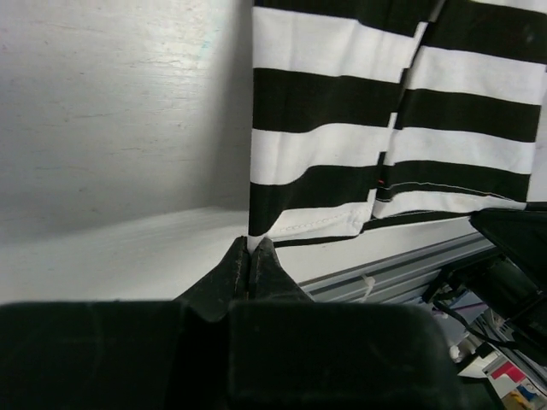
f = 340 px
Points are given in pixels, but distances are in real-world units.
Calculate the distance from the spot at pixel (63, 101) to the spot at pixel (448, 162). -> Roughly 18.7 cm.
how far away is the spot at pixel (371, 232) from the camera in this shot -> Roughly 26.0 cm.
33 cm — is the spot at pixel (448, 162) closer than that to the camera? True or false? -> True.
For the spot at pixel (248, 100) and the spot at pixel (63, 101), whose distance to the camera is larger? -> The spot at pixel (248, 100).
